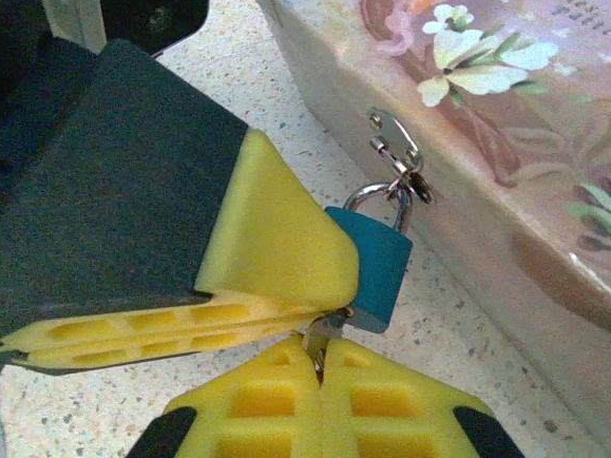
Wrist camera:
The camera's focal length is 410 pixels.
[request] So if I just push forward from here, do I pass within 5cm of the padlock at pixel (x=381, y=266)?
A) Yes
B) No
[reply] A
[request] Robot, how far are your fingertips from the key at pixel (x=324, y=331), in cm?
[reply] 0.7cm.
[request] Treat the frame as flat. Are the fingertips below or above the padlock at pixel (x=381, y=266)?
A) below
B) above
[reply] A
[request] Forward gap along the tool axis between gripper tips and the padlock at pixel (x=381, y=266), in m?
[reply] 0.016m.
